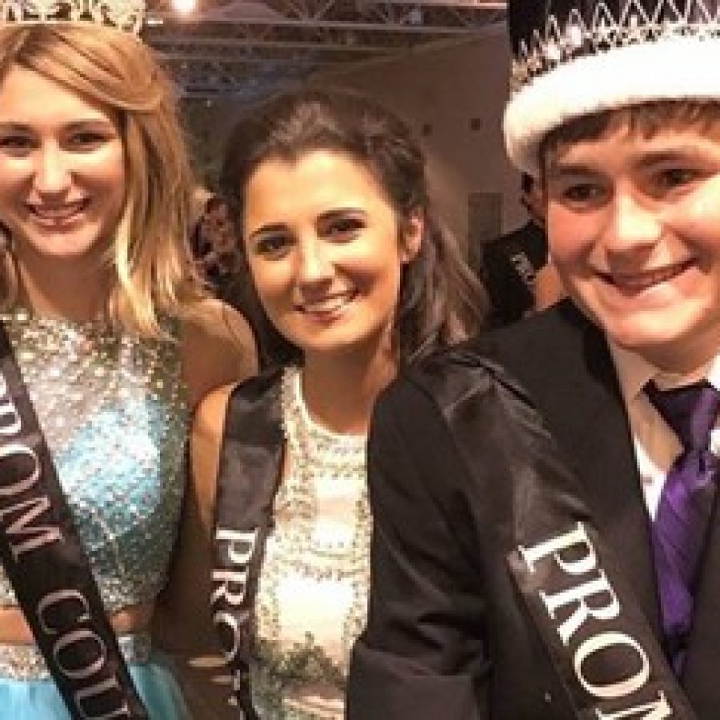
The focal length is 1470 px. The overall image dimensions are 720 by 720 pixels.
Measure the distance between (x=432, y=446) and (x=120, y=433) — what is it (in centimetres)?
75

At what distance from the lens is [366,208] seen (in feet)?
5.68

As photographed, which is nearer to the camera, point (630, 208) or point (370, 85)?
point (630, 208)

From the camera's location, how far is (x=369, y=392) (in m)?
1.78

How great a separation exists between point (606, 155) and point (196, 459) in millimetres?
945

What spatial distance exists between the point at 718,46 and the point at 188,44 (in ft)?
28.1

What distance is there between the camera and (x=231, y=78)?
36.2 feet

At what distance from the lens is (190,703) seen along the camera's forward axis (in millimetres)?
2062

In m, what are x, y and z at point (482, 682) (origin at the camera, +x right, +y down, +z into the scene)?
(0.11, 0.28, 1.29)

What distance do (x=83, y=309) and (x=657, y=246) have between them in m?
1.01

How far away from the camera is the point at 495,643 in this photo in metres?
1.28

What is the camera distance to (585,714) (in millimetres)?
1253

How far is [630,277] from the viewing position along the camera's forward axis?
1.16 metres

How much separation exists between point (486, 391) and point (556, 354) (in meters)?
0.08

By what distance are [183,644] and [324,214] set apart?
28.1 inches

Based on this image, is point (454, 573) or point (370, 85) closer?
point (454, 573)

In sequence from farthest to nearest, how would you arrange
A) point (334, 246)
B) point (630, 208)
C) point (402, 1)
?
1. point (402, 1)
2. point (334, 246)
3. point (630, 208)

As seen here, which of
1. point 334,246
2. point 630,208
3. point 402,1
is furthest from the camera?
point 402,1

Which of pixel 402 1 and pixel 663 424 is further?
pixel 402 1

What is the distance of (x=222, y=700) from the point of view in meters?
2.21

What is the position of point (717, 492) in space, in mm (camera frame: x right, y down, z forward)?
(293, 109, 1205)

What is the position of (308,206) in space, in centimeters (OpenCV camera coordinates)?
(-6, -18, 170)

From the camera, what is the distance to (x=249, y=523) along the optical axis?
1770mm
